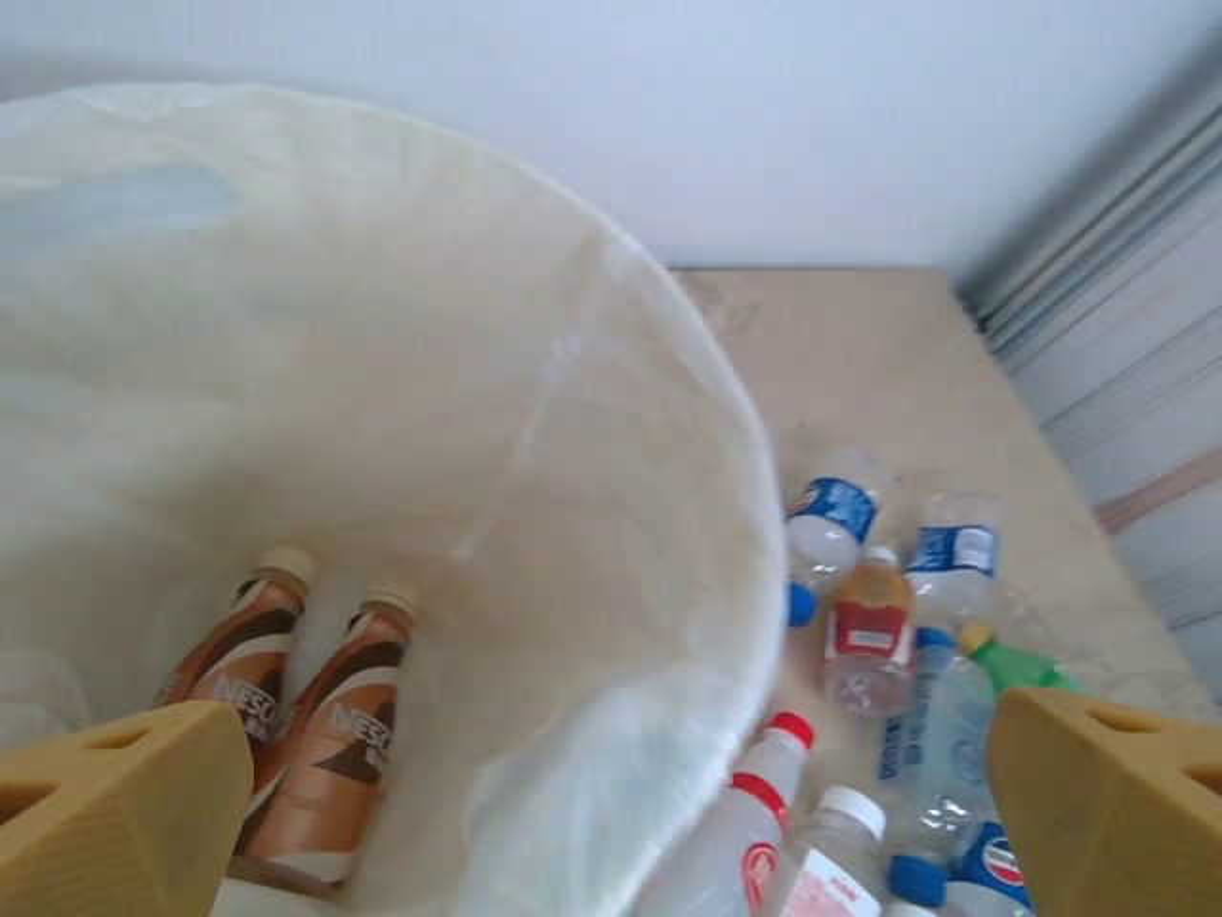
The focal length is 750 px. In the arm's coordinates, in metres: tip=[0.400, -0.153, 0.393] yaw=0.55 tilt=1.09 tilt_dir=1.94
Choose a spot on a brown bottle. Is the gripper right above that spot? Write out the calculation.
Brown bottle: pixel (325, 763)
Going straight down, the gripper lands at: (473, 829)
Offset right in the image ≈ -0.037 m
Offset up in the image ≈ 0.054 m
Image right, in the arm's axes = (cos(yaw), sin(yaw)) = (cos(0.55), sin(0.55)) = (0.853, 0.523)
Image up, in the arm's axes = (-sin(yaw), cos(yaw)) = (-0.523, 0.853)
Move = offset right * image right + offset up * image up = -0.037 * (0.853, 0.523) + 0.054 * (-0.523, 0.853) = (-0.060, 0.027) m
New position = tip + move = (0.400, -0.153) + (-0.060, 0.027) = (0.340, -0.126) m
Distance to move = sqrt((-0.060)^2 + 0.027^2) = 0.066 m
Lined up (within 0.02 m)? 0.066 >= 0.02, so no
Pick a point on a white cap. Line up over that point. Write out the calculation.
White cap: pixel (846, 801)
Going straight down, the gripper lands at: (473, 829)
Offset right in the image ≈ 0.272 m
Offset up in the image ≈ 0.062 m
Image right, in the arm's axes = (cos(yaw), sin(yaw)) = (cos(0.55), sin(0.55)) = (0.853, 0.523)
Image up, in the arm's axes = (-sin(yaw), cos(yaw)) = (-0.523, 0.853)
Move = offset right * image right + offset up * image up = 0.272 * (0.853, 0.523) + 0.062 * (-0.523, 0.853) = (0.200, 0.195) m
New position = tip + move = (0.400, -0.153) + (0.200, 0.195) = (0.600, 0.042) m
Distance to move = sqrt(0.200^2 + 0.195^2) = 0.279 m
Lined up before the move (within 0.02 m)? 0.279 >= 0.02, so no
